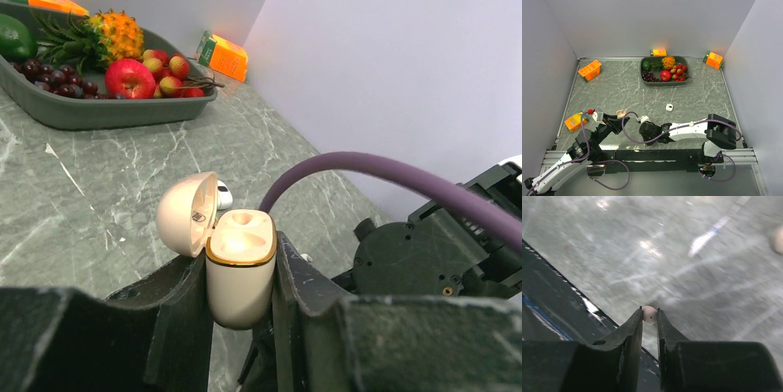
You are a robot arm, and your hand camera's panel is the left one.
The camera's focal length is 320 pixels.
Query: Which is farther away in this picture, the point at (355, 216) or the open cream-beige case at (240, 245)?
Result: The point at (355, 216)
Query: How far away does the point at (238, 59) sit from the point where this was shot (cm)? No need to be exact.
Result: 87 centimeters
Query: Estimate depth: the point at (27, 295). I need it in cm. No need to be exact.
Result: 3 centimeters
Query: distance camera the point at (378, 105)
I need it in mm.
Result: 763 millimeters
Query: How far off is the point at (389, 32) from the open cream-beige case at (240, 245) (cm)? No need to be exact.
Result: 78 centimeters
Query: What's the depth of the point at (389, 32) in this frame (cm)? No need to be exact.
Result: 71 centimeters
